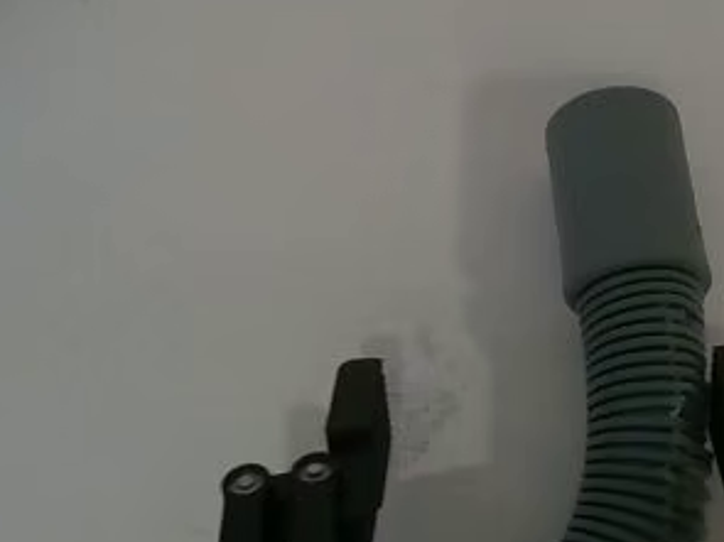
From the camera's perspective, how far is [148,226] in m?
0.213

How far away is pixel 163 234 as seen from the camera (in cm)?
21.2

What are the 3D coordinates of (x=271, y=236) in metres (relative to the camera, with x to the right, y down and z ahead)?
(-0.018, -0.007, 0.207)

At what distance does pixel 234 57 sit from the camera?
230mm

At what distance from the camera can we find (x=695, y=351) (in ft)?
0.530

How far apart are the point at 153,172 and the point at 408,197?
0.187 feet

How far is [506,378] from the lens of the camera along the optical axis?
183mm

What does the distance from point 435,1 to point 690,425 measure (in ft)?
0.392

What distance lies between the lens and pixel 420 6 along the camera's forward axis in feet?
0.747

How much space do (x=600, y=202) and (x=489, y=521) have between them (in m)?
0.060

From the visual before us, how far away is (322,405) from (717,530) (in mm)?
76

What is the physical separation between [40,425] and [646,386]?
115 millimetres

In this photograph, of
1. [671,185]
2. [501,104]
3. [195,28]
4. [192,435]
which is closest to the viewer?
[671,185]

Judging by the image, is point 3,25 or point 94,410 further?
point 3,25

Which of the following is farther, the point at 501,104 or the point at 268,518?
the point at 501,104

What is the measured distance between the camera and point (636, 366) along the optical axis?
0.531 feet

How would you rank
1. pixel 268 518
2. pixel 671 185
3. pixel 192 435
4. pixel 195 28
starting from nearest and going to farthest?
pixel 268 518
pixel 671 185
pixel 192 435
pixel 195 28

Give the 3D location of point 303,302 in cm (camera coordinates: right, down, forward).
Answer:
(-1.1, 0.6, 19.8)

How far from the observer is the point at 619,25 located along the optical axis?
8.47 inches

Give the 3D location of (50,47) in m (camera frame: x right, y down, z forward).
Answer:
(-0.074, -0.054, 0.241)

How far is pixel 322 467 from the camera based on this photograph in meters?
0.152

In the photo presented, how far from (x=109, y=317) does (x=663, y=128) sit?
117 mm
